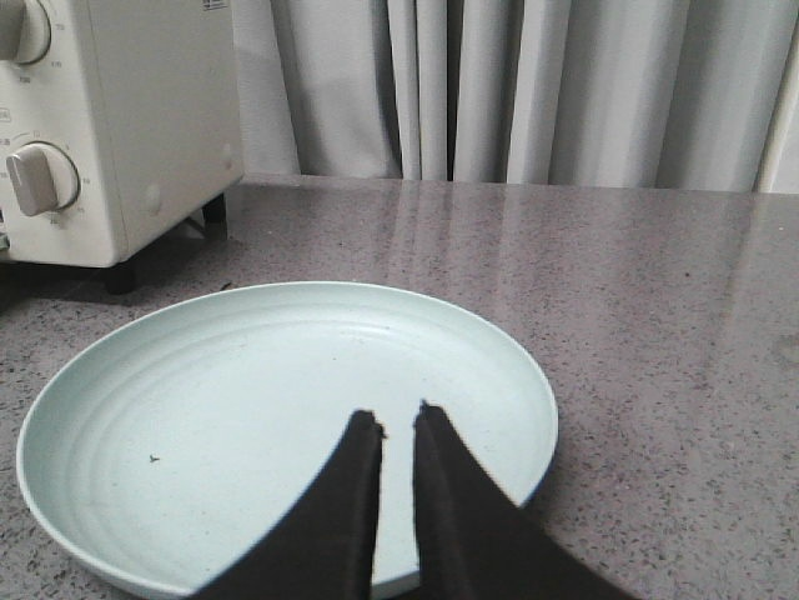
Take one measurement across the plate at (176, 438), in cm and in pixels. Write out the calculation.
Actual size ≈ 18.5 cm
Edge pixels: (19, 441), (554, 438)
Size in pixels = sqrt((554 - 19)^2 + (441 - 438)^2) = 535 px
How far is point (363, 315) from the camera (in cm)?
33.0
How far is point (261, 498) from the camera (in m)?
0.222
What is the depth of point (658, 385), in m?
0.301
